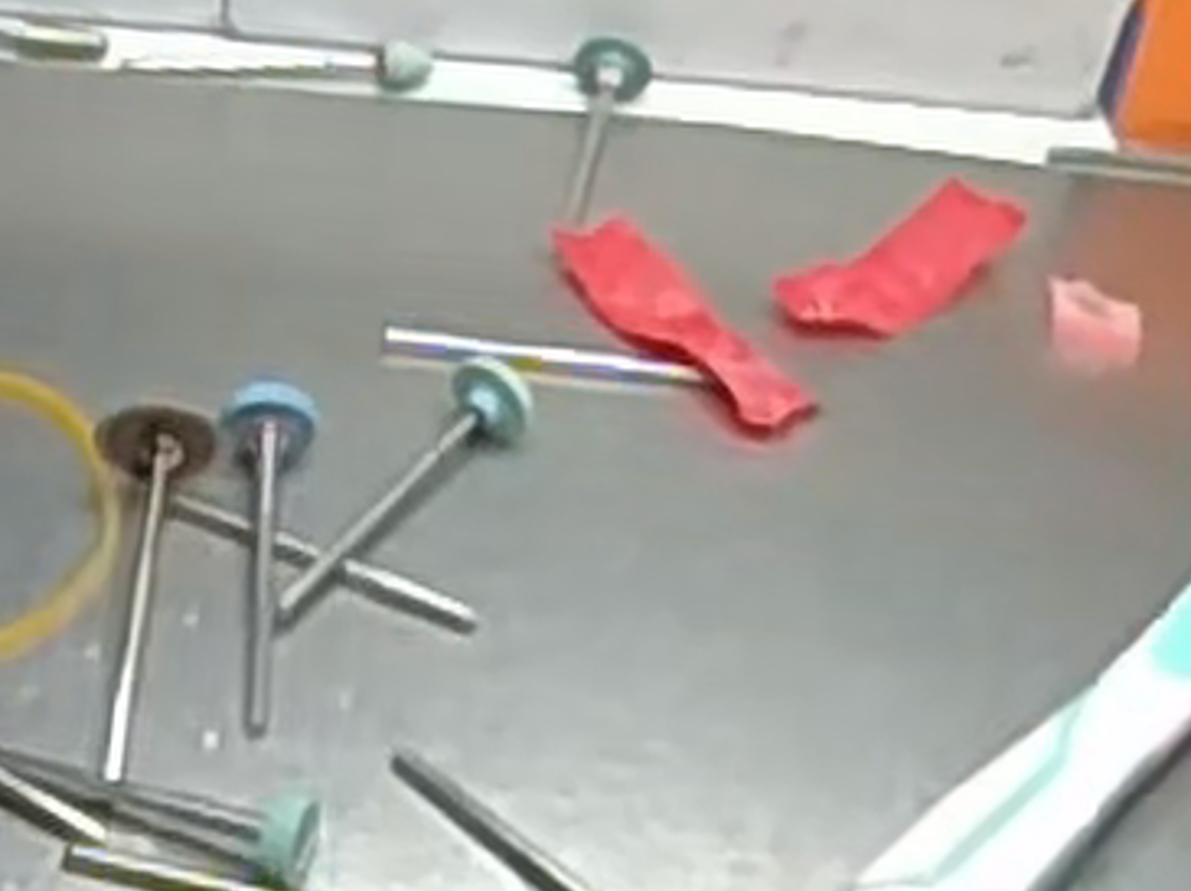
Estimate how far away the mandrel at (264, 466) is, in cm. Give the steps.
Edges: (260, 381), (260, 739)
Actual span ≈ 4.1 cm
Apparent span = 739 − 381 = 358 px
Focal length ≈ 2500 px
Depth = focal length × actual span ÷ apparent span = 2500 × 4.1 ÷ 358 = 28.6 cm
